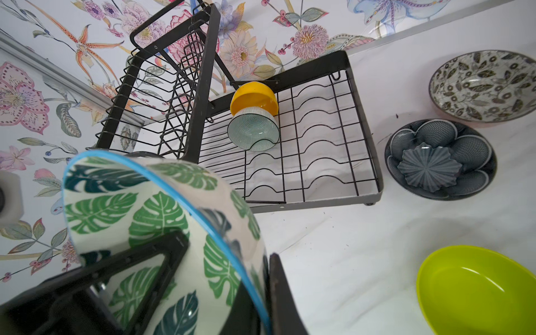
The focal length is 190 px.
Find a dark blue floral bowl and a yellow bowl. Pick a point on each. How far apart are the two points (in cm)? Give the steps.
Dark blue floral bowl: at (471, 152), depth ≈ 25.4 cm
Yellow bowl: at (253, 97), depth ≈ 39.6 cm
Offset in the image plane ≈ 32.1 cm
Depth offset = 39.6 - 25.4 = 14.2 cm
Distance = sqrt(offset in the image plane^2 + depth offset^2) = sqrt(32.1^2 + 14.2^2) = 35.1 cm
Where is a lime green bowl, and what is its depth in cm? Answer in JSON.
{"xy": [478, 289], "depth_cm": 22.8}
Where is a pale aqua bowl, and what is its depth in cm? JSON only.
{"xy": [253, 130], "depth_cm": 43.2}
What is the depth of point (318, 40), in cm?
48.2
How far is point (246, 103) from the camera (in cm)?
40.6
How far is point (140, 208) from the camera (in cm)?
12.7
